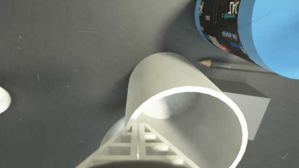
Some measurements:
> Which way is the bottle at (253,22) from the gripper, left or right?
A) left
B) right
B
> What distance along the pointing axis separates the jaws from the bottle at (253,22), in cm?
1.6 cm.
